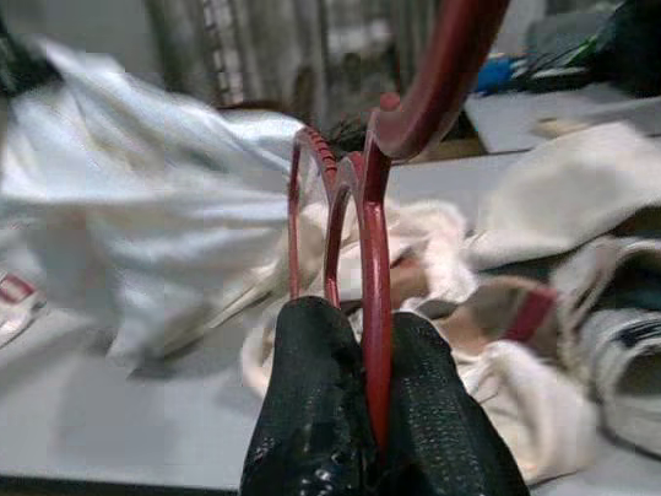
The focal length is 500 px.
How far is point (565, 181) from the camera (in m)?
0.408
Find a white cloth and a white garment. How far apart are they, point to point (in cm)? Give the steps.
White cloth: at (140, 199), depth ≈ 29.6 cm
White garment: at (535, 405), depth ≈ 25.5 cm
Gap across the image ≈ 24.7 cm
Depth gap = 29.6 − 25.5 = 4.1 cm
Total distance = √(gap across the image² + depth gap²) = √(24.7² + 4.1²) = 25.0 cm
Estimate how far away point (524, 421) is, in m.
0.260
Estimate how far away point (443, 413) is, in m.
0.062
